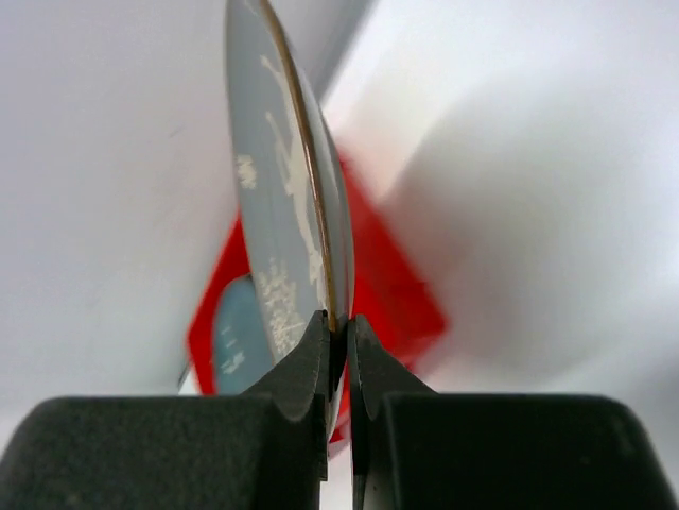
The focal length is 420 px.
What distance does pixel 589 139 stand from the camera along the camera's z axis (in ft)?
0.885

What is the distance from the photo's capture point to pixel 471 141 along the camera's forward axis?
1.112 ft

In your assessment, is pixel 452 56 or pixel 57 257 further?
pixel 57 257

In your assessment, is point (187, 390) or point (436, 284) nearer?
point (436, 284)

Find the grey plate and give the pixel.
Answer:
(281, 181)

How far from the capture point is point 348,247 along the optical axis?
0.473 feet

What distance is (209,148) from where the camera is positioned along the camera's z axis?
0.594 meters

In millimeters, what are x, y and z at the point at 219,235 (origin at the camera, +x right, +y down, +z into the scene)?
(-224, -43, 730)

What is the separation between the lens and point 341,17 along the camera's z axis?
51.5 cm

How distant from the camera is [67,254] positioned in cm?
63.3

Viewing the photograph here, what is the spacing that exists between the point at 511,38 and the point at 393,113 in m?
0.130

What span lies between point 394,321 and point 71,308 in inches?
25.32

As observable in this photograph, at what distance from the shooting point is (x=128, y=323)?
806 mm

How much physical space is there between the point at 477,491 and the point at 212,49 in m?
0.564

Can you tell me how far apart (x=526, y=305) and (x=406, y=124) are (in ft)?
0.667

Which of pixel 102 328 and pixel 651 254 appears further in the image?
pixel 102 328

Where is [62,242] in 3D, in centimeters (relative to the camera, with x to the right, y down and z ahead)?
(-42.3, -2.6, 61.2)

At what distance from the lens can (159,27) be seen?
1.498ft
